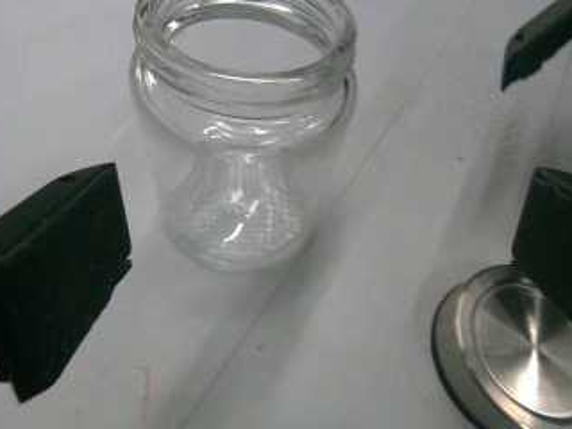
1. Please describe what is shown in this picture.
An empty clear glass jar stands on a pale surface, with a round, shiny metal object at the lower right and dark gripper fingers at the sides of the view.
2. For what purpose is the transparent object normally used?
It is normally used for storing food or other small items.
3. So how far away from us is the spot at pixel (274, 365) in this picture?
15.5 cm
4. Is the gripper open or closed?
It is open.
5. Work out whether the lid at (535, 358) or the spot at pixel (2, 185) is the more distant one.
The spot at pixel (2, 185)
